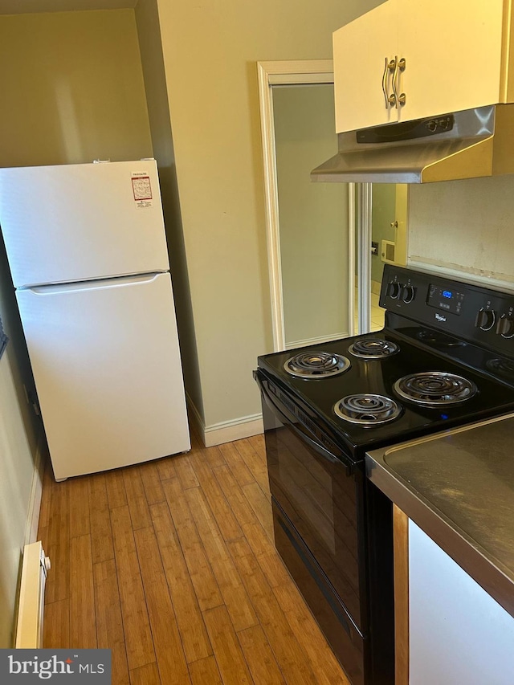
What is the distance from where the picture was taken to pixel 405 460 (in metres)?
1.16

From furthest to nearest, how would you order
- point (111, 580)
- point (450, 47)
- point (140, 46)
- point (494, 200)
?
point (140, 46) > point (111, 580) > point (494, 200) > point (450, 47)

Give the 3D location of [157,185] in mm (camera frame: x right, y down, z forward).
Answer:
(-493, -778, 2576)

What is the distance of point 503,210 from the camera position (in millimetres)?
1446

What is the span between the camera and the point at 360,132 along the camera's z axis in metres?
1.61

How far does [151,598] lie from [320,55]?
8.73ft

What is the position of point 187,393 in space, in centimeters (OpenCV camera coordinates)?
(-46, 34, 345)

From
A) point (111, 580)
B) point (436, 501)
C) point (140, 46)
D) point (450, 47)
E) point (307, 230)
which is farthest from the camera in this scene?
point (307, 230)

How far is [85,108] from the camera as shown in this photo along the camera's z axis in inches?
118

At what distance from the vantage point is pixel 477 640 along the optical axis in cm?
96

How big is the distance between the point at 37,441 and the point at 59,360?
659 millimetres

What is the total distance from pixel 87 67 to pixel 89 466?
2.25 metres

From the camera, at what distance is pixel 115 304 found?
2631 mm

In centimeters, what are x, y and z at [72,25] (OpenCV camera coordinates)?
(-102, -176, 287)

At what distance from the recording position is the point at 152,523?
242cm

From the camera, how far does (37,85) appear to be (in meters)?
2.89

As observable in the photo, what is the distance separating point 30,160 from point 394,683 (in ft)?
9.96

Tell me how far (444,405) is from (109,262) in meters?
1.83

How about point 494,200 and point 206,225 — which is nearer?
point 494,200

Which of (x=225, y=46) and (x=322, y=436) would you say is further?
(x=225, y=46)

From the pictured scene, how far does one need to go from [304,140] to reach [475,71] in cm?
285

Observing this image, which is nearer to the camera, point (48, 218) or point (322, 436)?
point (322, 436)

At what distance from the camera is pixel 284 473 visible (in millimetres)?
1782
